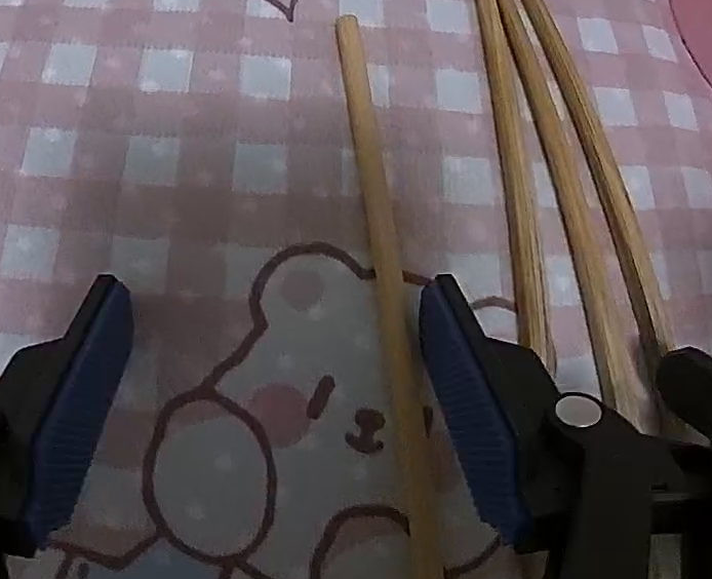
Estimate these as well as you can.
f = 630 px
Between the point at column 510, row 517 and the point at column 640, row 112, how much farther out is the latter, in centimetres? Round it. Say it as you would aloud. Eight centimetres
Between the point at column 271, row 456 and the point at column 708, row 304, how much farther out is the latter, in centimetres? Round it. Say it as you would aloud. Three centimetres
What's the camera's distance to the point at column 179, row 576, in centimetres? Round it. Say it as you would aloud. Eleven centimetres
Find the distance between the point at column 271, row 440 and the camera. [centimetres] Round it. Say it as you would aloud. Twelve centimetres
